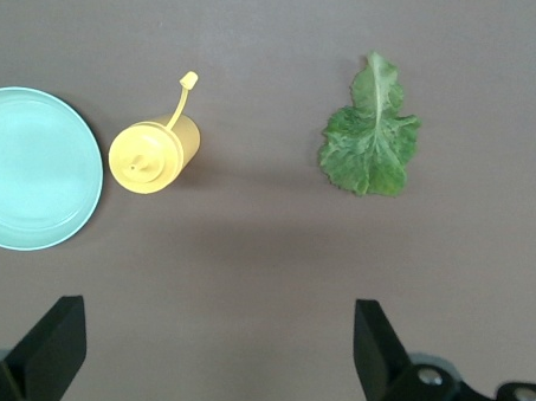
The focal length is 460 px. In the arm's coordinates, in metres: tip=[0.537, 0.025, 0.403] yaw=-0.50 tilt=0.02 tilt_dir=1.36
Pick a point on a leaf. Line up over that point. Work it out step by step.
Leaf: pixel (366, 153)
Going straight down, the gripper lands at: (244, 159)
Offset right in the image ~ 0.146 m
Offset up in the image ~ 0.008 m
Image right, in the arm's axes = (cos(yaw), sin(yaw)) = (cos(-0.50), sin(-0.50)) = (0.878, -0.479)
Image up, in the arm's axes = (-sin(yaw), cos(yaw)) = (0.479, 0.878)
Move = offset right * image right + offset up * image up = 0.146 * (0.878, -0.479) + 0.008 * (0.479, 0.878) = (0.132, -0.063) m
Goal = tip + move = (0.537, 0.025) + (0.132, -0.063) = (0.669, -0.038) m
Length of the move = sqrt(0.132**2 + (-0.063)**2) = 0.146 m
Lined up before the move (within 0.02 m)? 0.146 >= 0.02, so no
